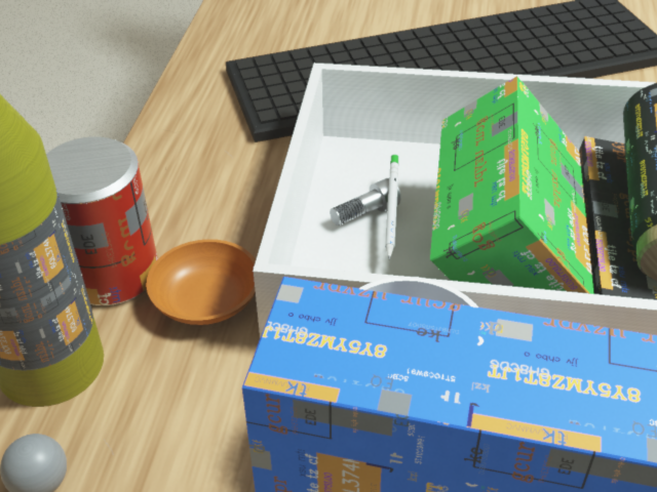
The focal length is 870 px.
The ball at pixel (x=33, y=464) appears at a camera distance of 51.2 cm.
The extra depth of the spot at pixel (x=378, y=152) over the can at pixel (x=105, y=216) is 19.1 cm.
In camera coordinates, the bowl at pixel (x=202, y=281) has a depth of 66.7 cm.
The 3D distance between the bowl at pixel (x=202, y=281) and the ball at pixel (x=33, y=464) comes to 20.3 cm.
